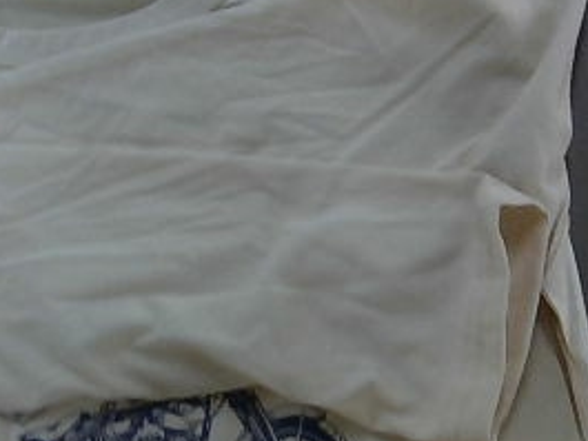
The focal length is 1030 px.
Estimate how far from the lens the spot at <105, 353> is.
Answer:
roughly 41.3 centimetres
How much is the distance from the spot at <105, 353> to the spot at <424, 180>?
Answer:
roughly 14.4 centimetres
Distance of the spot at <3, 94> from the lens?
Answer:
roughly 45.5 centimetres
